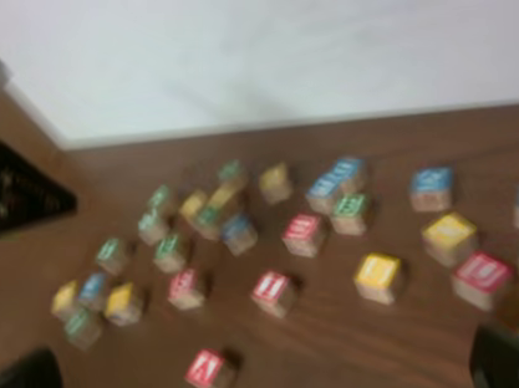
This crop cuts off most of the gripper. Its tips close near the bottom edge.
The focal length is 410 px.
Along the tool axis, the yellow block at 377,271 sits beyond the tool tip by 10 inches.
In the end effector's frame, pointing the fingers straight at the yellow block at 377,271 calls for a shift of 4 inches right and 5 inches down.
